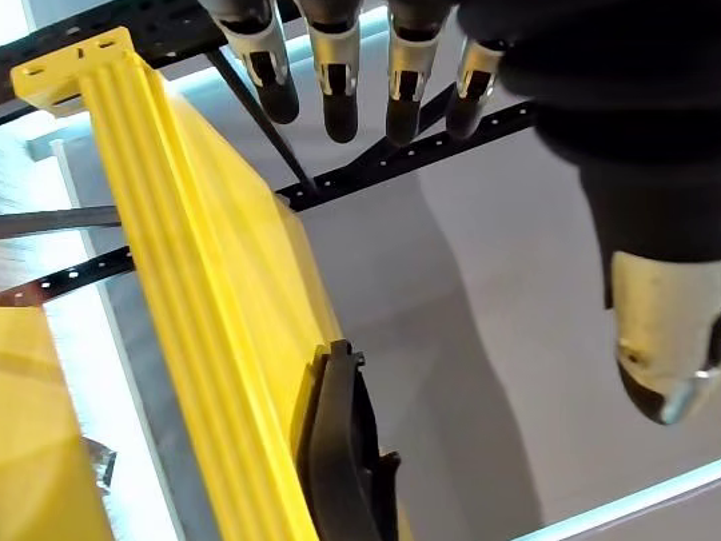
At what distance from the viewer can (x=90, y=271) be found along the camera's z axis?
727 mm

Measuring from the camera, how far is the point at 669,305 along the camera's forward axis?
0.248 ft

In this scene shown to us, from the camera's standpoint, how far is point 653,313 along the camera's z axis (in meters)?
0.080

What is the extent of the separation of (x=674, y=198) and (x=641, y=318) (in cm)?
3.8

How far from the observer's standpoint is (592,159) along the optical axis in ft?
0.197

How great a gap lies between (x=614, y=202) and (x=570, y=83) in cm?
1.9

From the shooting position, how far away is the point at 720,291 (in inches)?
2.62

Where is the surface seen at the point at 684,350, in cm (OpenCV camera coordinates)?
(6.9, 1.7, 8.6)

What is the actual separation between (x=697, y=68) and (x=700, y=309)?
1.93 inches

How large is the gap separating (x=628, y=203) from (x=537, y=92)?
0.021 meters

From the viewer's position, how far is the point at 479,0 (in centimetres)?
5.8

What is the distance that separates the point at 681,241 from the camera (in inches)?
2.39

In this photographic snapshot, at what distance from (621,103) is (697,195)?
16mm

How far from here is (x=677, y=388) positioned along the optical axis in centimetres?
10.2

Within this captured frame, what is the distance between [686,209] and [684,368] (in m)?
0.056

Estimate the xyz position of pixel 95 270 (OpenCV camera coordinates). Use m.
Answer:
(-0.446, 0.000, 0.726)

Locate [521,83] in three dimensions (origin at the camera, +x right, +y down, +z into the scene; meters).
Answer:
(0.025, -0.029, 0.065)

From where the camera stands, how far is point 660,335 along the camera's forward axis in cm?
8.5
